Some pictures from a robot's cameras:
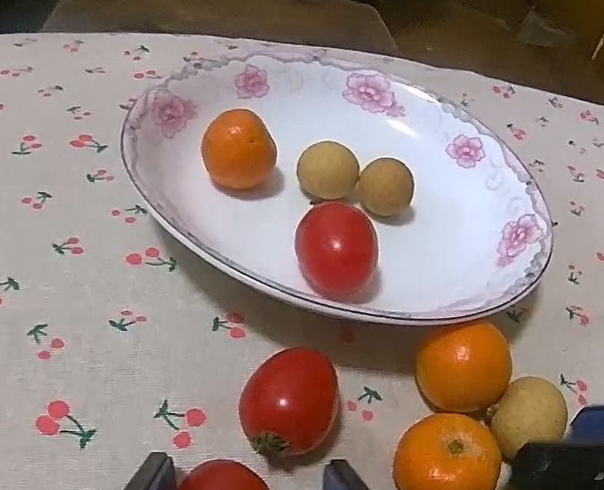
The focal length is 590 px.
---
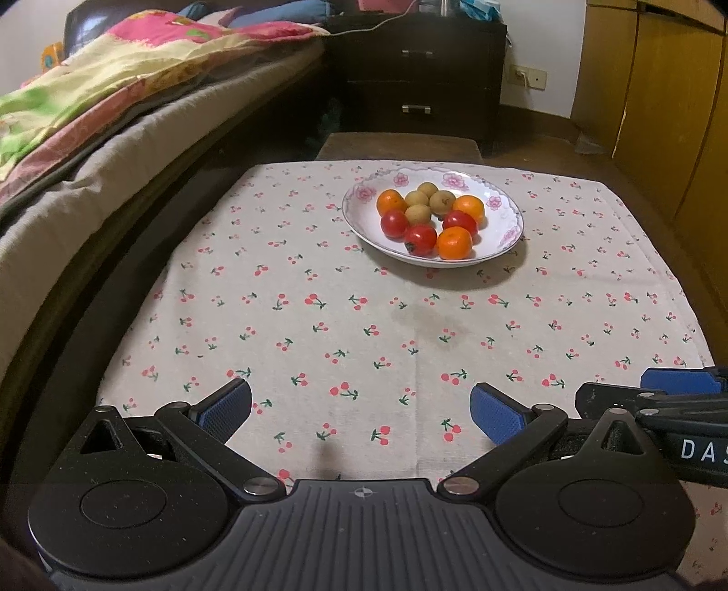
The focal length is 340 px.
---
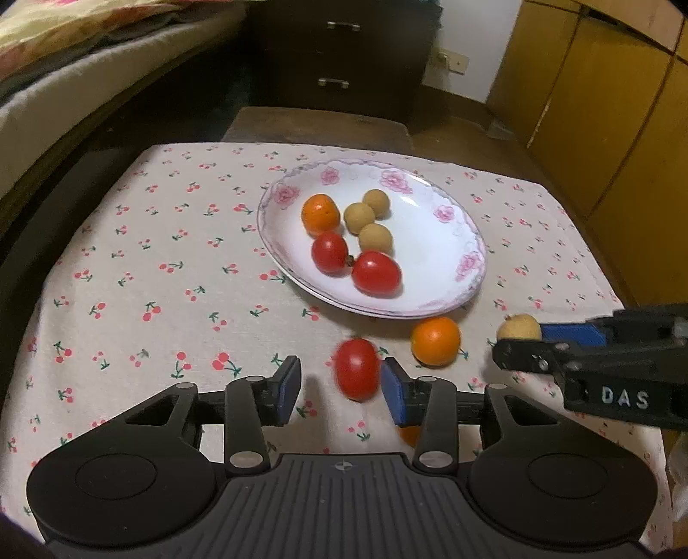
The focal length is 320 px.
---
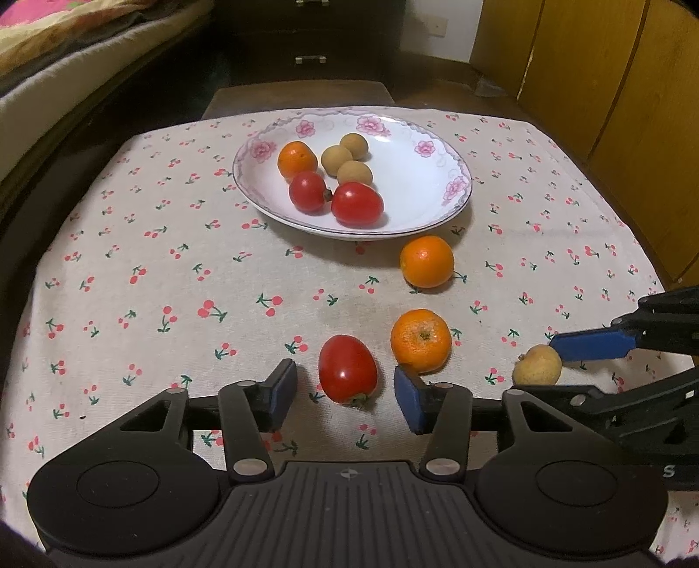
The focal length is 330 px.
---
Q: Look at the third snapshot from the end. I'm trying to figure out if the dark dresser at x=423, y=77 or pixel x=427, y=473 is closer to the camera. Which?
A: Pixel x=427, y=473.
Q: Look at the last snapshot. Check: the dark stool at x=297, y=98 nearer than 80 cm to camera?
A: Yes.
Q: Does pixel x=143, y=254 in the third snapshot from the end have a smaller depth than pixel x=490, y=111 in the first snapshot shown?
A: Yes.
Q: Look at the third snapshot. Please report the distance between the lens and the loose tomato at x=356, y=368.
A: 16.6 cm.
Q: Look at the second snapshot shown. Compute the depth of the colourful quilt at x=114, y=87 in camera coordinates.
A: 24.6 cm.
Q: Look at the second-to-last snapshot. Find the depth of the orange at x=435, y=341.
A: 19.7 cm.
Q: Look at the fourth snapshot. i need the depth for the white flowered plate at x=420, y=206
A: 24.8 cm.
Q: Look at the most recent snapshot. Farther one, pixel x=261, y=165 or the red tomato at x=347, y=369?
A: Pixel x=261, y=165.
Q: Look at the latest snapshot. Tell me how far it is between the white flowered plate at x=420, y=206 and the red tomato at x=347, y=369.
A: 15.7 cm.
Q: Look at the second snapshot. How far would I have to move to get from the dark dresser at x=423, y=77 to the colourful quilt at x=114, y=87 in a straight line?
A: 93.8 cm.
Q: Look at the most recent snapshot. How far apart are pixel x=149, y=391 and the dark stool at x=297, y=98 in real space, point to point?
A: 42.3 cm.
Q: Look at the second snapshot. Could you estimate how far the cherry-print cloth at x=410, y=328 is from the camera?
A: 27.2 cm.
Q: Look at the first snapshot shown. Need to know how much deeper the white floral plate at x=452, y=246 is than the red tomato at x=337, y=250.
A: 5.4 cm.
